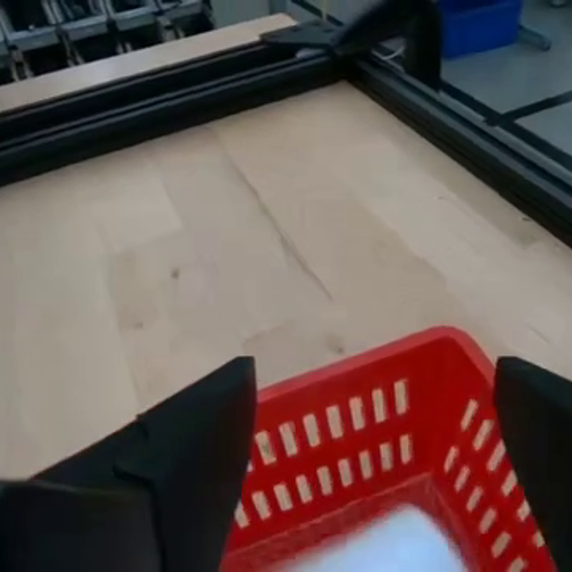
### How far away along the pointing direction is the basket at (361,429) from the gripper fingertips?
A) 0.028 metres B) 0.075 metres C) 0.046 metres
A)

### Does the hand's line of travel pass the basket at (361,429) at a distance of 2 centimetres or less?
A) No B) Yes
A)

